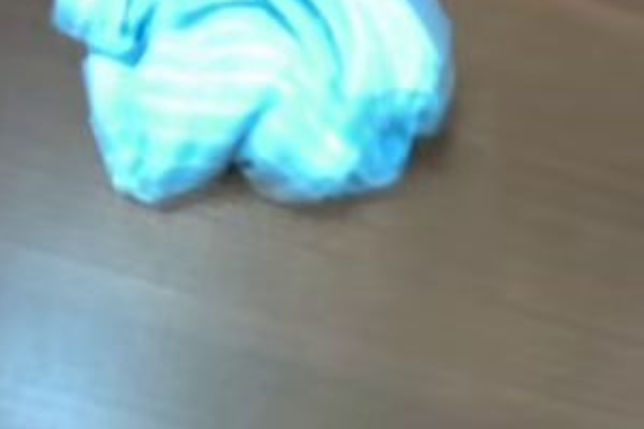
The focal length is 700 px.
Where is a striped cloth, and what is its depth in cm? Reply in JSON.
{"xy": [247, 7], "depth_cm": 23.6}
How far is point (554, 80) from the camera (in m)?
0.288
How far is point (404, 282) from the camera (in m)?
0.250
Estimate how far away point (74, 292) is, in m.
0.235
